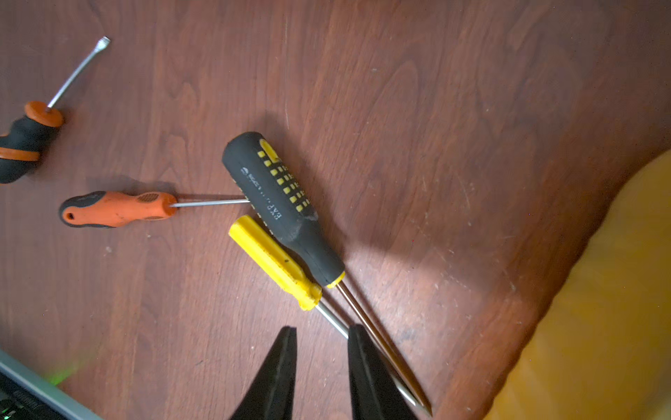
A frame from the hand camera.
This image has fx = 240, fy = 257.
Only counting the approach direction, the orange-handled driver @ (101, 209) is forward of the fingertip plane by 0.080 m.
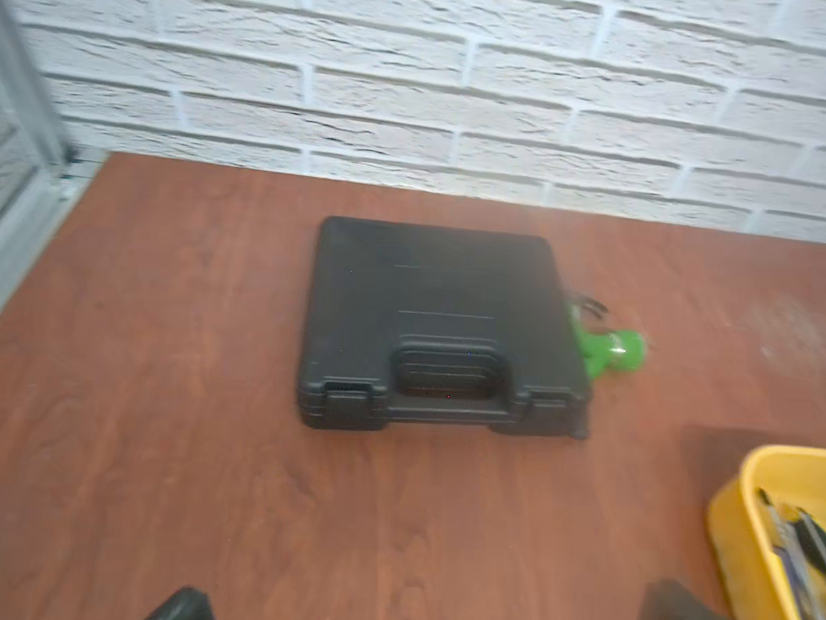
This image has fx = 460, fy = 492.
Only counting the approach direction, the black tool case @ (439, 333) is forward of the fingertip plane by 0.270 m.
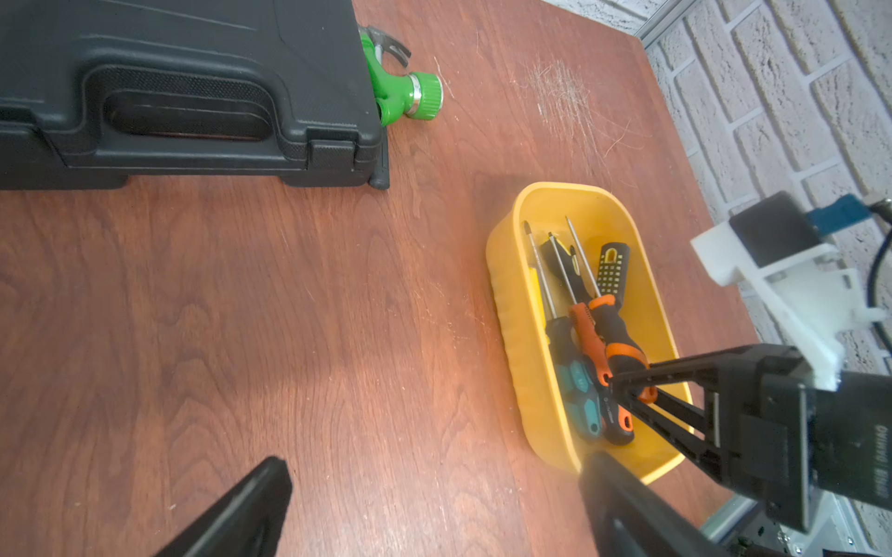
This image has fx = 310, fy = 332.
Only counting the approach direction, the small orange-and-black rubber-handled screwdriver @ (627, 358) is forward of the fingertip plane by 0.125 m.
